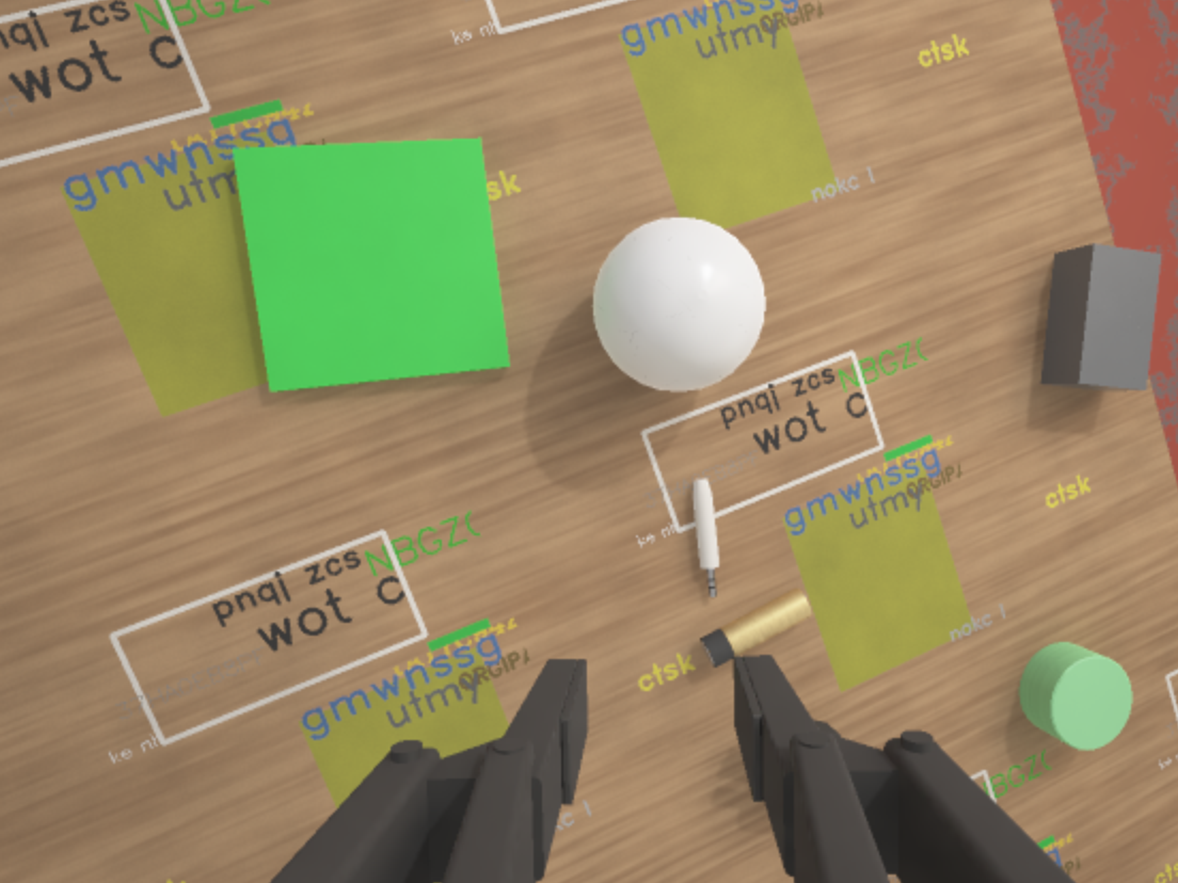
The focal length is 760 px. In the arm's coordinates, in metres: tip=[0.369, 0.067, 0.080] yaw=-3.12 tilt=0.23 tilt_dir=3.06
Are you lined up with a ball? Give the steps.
Ball: at (679, 303)
Where the gripper would land: (567, 541)
Offset right in the picture ≈ 0.035 m
Offset up in the picture ≈ 0.093 m
Picture right, in the arm's axes = (cos(yaw), sin(yaw)) = (cos(-3.12), sin(-3.12)) = (-1.000, -0.022)
Picture up, in the arm's axes = (-sin(yaw), cos(yaw)) = (0.022, -1.000)
Move = offset right × picture right + offset up × picture up = 0.035 × (-1.000, -0.022) + 0.093 × (0.022, -1.000) = (-0.033, -0.094) m
New position = tip + move = (0.369, 0.067) + (-0.033, -0.094) = (0.336, -0.027) m
Length of the move = √((-0.033)² + (-0.094)²) = 0.100 m
Lined up (within 0.02 m)? 0.100 ≥ 0.02, so no
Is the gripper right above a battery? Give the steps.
Battery: at (756, 628)
Where the gripper would land: (567, 541)
Offset right in the picture ≈ 0.080 m
Offset up in the picture ≈ -0.042 m
Picture right, in the arm's axes = (cos(yaw), sin(yaw)) = (cos(-3.12), sin(-3.12)) = (-1.000, -0.022)
Picture up, in the arm's axes = (-sin(yaw), cos(yaw)) = (0.022, -1.000)
Move = offset right × picture right + offset up × picture up = 0.080 × (-1.000, -0.022) + (-0.042) × (0.022, -1.000) = (-0.081, 0.040) m
New position = tip + move = (0.369, 0.067) + (-0.081, 0.040) = (0.288, 0.107) m
Length of the move = √((-0.081)² + 0.040²) = 0.090 m
Lined up (within 0.02 m)? 0.090 ≥ 0.02, so no
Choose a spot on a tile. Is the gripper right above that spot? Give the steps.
Tile: at (372, 261)
Where the gripper would land: (567, 541)
Offset right in the picture ≈ -0.072 m
Offset up in the picture ≈ 0.117 m
Picture right, in the arm's axes = (cos(yaw), sin(yaw)) = (cos(-3.12), sin(-3.12)) = (-1.000, -0.022)
Picture up, in the arm's axes = (-sin(yaw), cos(yaw)) = (0.022, -1.000)
Move = offset right × picture right + offset up × picture up = -0.072 × (-1.000, -0.022) + 0.117 × (0.022, -1.000) = (0.075, -0.115) m
New position = tip + move = (0.369, 0.067) + (0.075, -0.115) = (0.444, -0.048) m
Length of the move = √(0.075² + (-0.115)²) = 0.137 m
Lined up (within 0.02 m)? 0.137 ≥ 0.02, so no
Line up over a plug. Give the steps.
Plug: at (705, 532)
Where the gripper would land: (567, 541)
Offset right in the picture ≈ 0.059 m
Offset up in the picture ≈ 0.002 m
Picture right, in the arm's axes = (cos(yaw), sin(yaw)) = (cos(-3.12), sin(-3.12)) = (-1.000, -0.022)
Picture up, in the arm's axes = (-sin(yaw), cos(yaw)) = (0.022, -1.000)
Move = offset right × picture right + offset up × picture up = 0.059 × (-1.000, -0.022) + 0.002 × (0.022, -1.000) = (-0.059, -0.003) m
New position = tip + move = (0.369, 0.067) + (-0.059, -0.003) = (0.310, 0.064) m
Length of the move = √((-0.059)² + (-0.003)²) = 0.059 m
Already lined up (within 0.02 m)? 0.059 ≥ 0.02, so no
